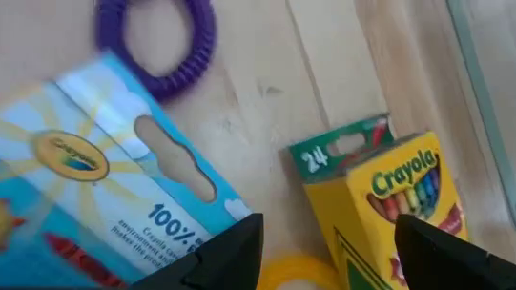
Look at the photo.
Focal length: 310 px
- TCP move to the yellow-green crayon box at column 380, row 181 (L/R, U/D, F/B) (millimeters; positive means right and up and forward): (+20, +11, +14)
